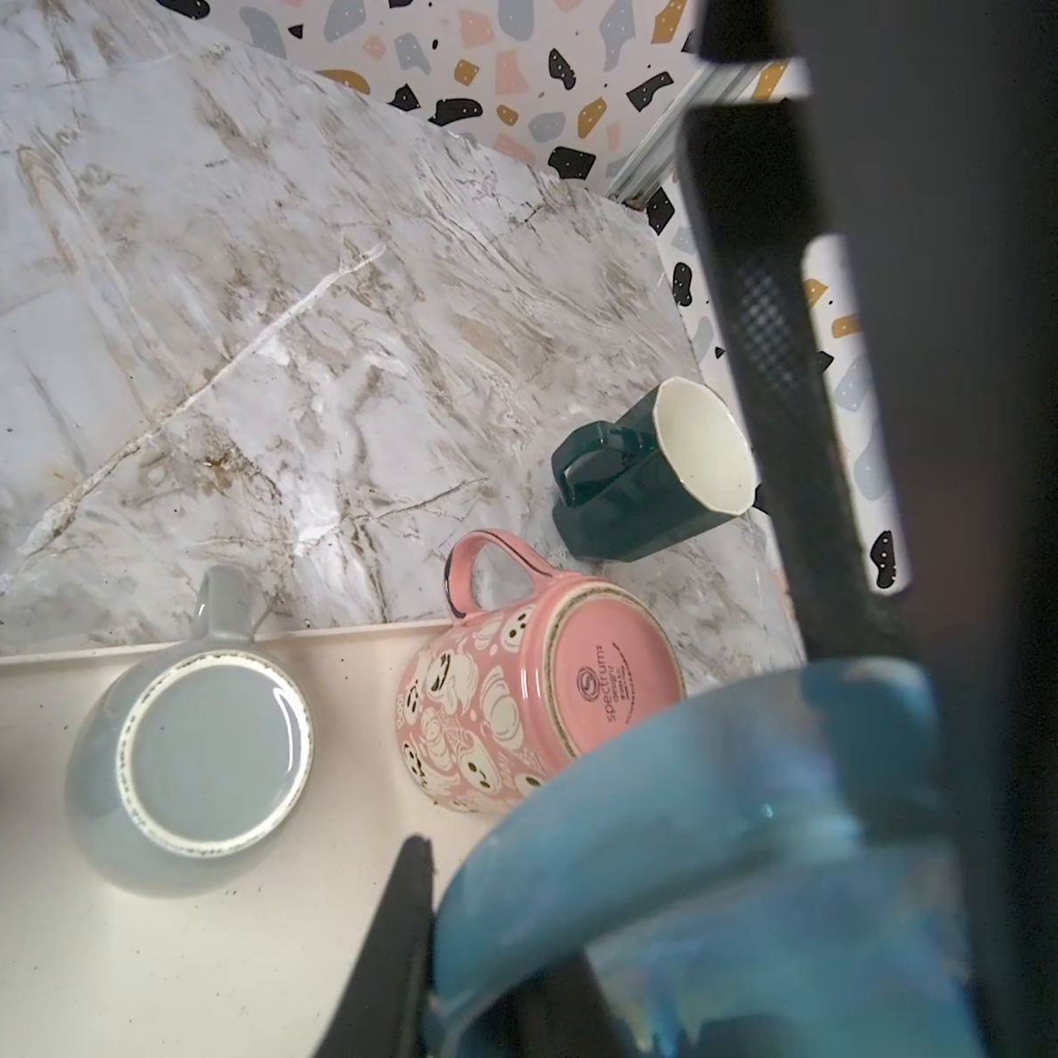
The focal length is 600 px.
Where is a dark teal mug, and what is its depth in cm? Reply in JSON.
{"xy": [656, 476], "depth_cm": 32.8}
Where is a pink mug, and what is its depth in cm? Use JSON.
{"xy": [539, 678], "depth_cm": 21.4}
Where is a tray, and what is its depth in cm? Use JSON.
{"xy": [21, 961], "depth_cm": 20.6}
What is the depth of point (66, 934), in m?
0.214
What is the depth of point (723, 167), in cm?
7.3
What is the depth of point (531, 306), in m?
0.496
